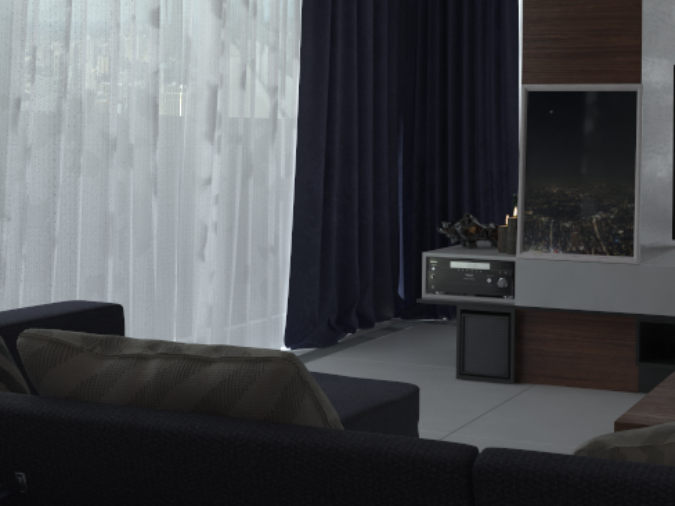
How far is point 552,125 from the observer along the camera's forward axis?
4812 millimetres

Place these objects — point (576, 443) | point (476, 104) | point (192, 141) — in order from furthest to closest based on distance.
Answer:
point (476, 104) → point (192, 141) → point (576, 443)

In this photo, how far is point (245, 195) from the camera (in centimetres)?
532

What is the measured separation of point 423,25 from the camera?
6.58 meters

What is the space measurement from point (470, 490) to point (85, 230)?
10.3ft

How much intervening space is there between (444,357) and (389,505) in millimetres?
4023

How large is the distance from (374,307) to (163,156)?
81.8 inches

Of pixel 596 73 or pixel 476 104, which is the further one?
pixel 476 104

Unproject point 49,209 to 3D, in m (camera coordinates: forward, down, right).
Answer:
(4.21, -0.15, -0.95)

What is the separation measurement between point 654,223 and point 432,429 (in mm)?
1396

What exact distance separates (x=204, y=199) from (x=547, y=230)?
1.38 metres

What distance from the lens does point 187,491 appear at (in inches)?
67.0

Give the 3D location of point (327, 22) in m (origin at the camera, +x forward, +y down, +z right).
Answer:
(5.76, -1.09, -0.05)

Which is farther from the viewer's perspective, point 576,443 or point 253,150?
point 253,150

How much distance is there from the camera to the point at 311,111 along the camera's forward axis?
5.75 meters

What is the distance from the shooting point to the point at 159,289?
4.84 meters

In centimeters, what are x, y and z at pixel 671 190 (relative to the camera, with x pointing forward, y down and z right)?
(519, -26, 144)

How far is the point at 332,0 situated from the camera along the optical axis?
587cm

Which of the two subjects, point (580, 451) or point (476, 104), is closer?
point (580, 451)

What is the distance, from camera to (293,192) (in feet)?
18.6

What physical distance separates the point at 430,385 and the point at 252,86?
148 centimetres

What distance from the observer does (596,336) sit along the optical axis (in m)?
4.82

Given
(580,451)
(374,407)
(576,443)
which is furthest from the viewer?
(576,443)
